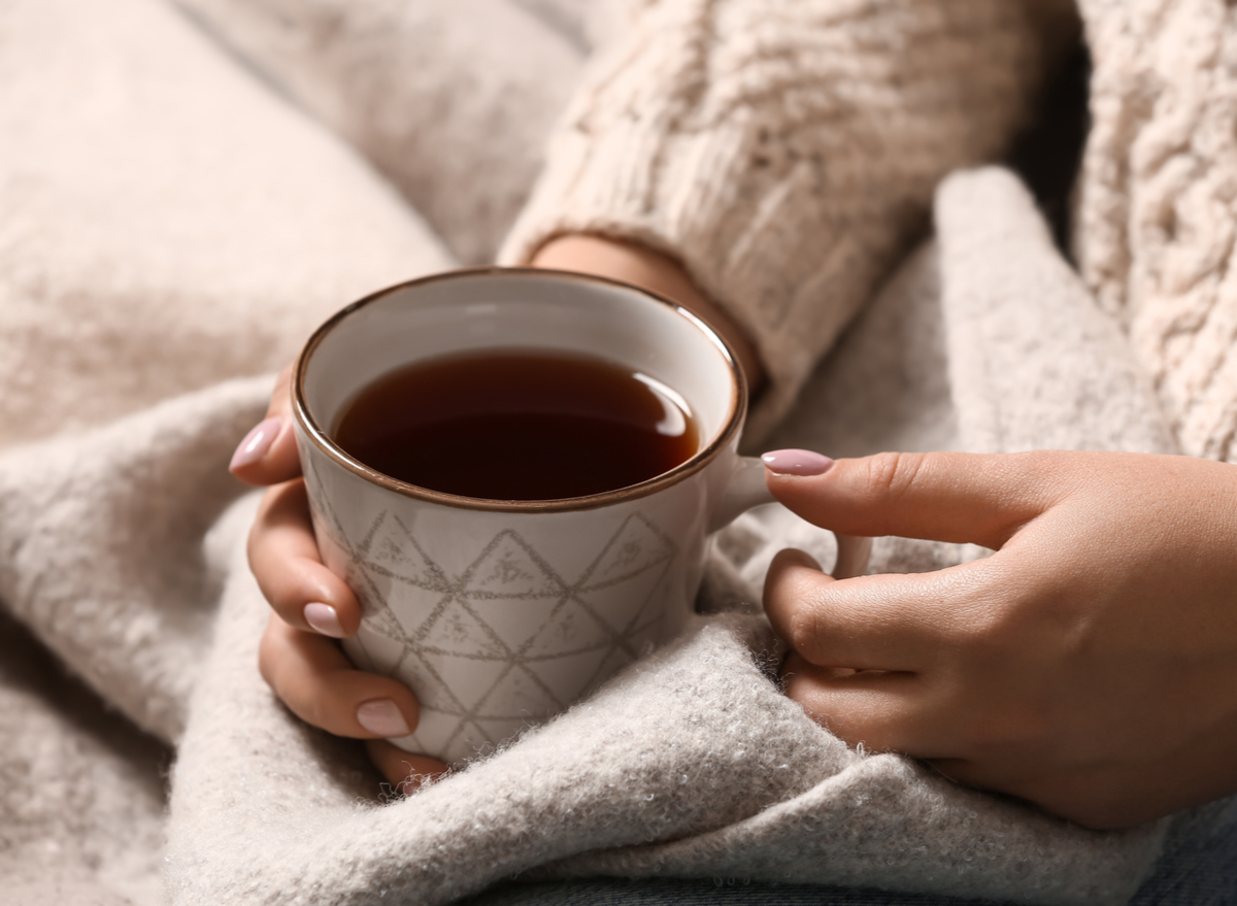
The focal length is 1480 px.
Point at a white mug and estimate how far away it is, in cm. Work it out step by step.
Position in the image: (521, 560)
Endpoints: (441, 758), (590, 277)
Span in pixels = sqrt((590 - 441)^2 + (758 - 277)^2) = 504 px
Physical span ≈ 10.3 cm
Depth = focal length * physical span / span in pixels = 1480 * 10.3 / 504 = 30.2 cm
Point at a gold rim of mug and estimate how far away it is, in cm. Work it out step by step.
Position in the image: (522, 505)
Endpoints: (292, 398), (744, 412)
Span in pixels = sqrt((744 - 292)^2 + (412 - 398)^2) = 452 px
Physical span ≈ 8.8 cm
Depth = focal length * physical span / span in pixels = 1480 * 8.8 / 452 = 28.8 cm
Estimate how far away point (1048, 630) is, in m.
0.294
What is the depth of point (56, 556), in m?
0.389
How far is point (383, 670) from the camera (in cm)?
31.9
